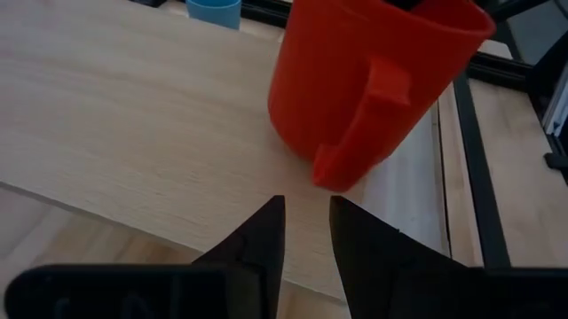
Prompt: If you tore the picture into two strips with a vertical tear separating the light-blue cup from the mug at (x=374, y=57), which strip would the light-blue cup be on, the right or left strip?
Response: Left

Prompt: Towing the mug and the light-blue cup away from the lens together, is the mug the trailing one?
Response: Yes

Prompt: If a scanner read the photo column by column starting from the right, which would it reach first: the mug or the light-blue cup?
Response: The mug

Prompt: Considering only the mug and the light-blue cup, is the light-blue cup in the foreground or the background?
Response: The background

